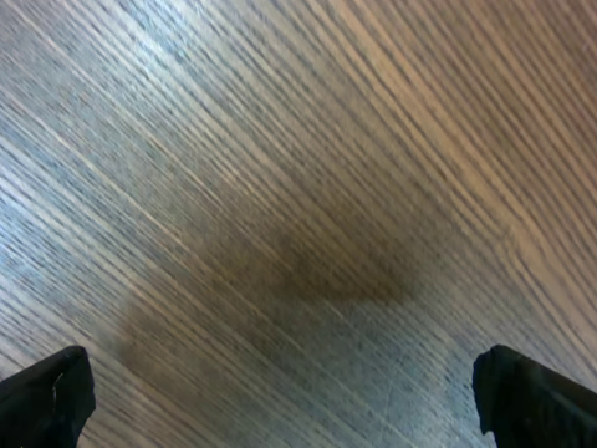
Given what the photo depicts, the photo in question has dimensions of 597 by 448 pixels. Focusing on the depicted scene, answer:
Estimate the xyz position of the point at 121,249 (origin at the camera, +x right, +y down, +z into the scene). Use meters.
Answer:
(-0.047, 0.007, 0.105)

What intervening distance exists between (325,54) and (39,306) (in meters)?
0.10

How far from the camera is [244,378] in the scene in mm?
114

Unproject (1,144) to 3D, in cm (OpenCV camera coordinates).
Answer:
(-7.3, -2.0, 9.8)

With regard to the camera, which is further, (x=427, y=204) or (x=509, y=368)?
(x=427, y=204)

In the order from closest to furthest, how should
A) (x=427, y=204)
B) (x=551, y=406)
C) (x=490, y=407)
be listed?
1. (x=551, y=406)
2. (x=490, y=407)
3. (x=427, y=204)

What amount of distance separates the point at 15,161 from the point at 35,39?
0.098 feet

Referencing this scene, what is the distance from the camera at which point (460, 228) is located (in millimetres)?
116

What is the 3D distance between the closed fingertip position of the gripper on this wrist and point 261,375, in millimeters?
23

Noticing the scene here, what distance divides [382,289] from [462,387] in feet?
0.14

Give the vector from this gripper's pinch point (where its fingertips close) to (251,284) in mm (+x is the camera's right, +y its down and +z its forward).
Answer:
(-10, -17, 16)

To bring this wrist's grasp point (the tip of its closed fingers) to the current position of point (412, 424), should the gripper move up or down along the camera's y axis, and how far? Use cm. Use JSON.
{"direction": "down", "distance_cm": 2.8}

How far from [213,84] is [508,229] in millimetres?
92

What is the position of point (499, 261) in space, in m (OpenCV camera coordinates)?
(0.059, 0.011, 0.119)

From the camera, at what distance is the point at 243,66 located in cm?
10.3

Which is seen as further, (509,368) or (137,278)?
(137,278)

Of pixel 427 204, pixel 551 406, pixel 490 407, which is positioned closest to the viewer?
pixel 551 406

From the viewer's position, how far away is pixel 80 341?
0.351 feet

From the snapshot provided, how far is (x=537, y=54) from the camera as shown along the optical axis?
11.3cm

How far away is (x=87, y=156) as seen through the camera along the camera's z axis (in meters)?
0.10

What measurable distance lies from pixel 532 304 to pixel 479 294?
0.02 m

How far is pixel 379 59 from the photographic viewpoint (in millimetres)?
107

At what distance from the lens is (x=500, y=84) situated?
0.368 ft

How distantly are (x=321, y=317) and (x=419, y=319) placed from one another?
2.9cm

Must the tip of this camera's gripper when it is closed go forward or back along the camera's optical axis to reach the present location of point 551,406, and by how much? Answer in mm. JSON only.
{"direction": "back", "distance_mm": 23}

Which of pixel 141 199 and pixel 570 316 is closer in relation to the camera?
pixel 141 199

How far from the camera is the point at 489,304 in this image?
121 millimetres
